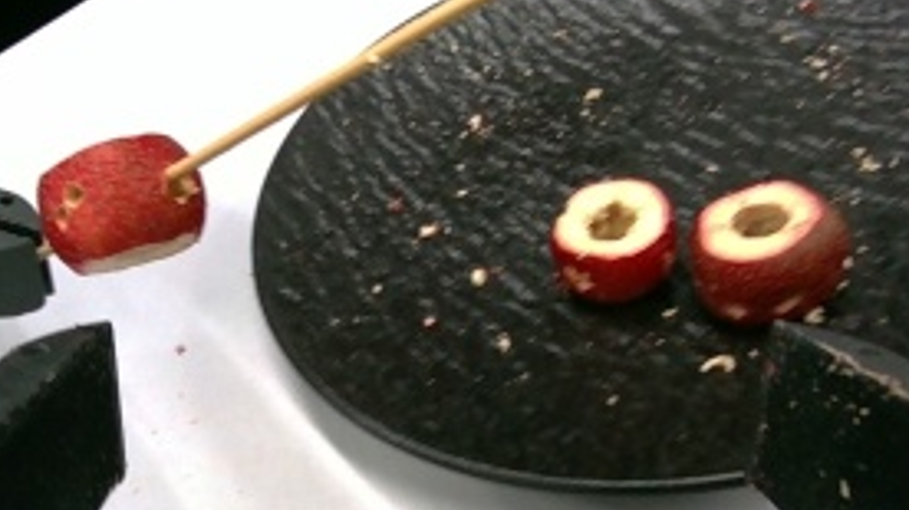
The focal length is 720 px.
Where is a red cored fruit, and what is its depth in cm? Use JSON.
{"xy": [610, 228], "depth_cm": 17.6}
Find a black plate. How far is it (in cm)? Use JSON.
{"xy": [660, 67], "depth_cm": 22.2}
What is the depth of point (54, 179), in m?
0.130
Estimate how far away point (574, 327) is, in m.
0.172
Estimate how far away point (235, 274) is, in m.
0.246
